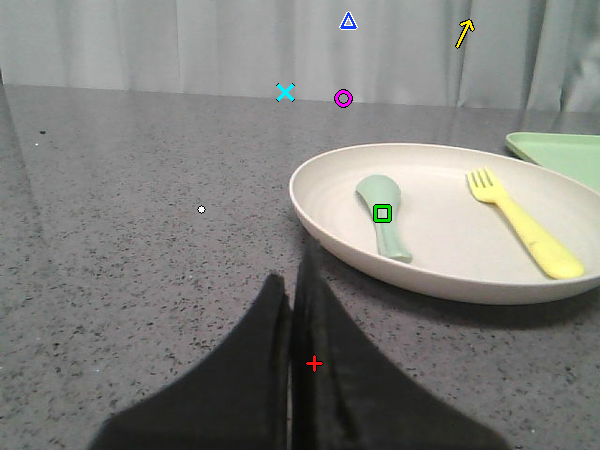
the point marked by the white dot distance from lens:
35.7 centimetres
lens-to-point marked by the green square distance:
33.7 centimetres
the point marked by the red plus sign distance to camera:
8.4 centimetres
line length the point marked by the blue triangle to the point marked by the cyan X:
14.5 centimetres
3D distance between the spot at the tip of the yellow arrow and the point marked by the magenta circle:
21.5 centimetres
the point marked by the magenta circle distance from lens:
74.9 centimetres
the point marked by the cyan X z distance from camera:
74.6 centimetres
